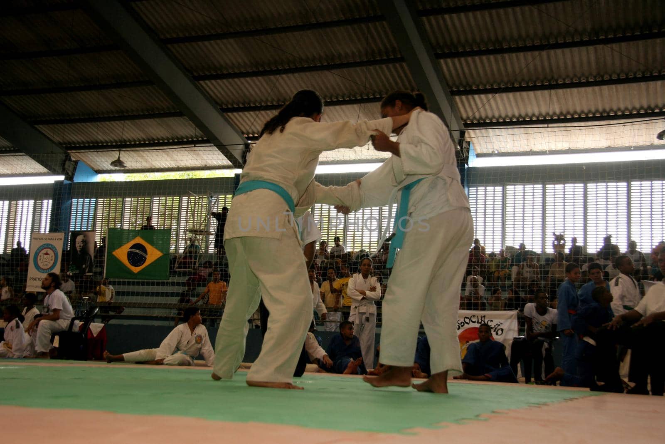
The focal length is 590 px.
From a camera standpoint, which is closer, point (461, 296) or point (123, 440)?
point (123, 440)

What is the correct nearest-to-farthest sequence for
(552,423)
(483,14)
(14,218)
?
(552,423)
(483,14)
(14,218)

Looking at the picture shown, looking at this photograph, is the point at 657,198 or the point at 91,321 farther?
the point at 657,198

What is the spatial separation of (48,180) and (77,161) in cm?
144

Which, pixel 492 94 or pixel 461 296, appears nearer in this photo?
pixel 461 296

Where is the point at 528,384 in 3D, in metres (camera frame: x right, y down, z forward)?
(1.97, 1.63, 5.91)

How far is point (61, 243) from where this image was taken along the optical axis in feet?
33.6

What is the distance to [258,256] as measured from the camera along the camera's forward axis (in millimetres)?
2682

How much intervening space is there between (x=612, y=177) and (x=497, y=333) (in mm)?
5100

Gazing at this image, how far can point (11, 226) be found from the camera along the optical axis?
15922 mm

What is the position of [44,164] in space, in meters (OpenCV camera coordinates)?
(-7.27, -1.44, 14.88)

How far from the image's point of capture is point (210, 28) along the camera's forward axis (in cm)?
1137

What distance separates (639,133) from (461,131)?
3605 millimetres

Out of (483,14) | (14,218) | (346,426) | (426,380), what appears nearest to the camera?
(346,426)

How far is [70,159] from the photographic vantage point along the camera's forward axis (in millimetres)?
14930

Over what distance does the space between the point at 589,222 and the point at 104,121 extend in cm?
1109

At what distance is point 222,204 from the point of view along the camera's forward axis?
562 inches

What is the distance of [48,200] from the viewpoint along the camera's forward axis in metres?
15.4

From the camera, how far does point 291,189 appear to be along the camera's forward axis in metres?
2.85

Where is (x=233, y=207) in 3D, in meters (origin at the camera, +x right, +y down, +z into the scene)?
(-0.47, -0.07, 2.82)

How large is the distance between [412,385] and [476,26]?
8.78m

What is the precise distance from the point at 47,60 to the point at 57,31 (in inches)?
42.9

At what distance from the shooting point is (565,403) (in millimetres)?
2320
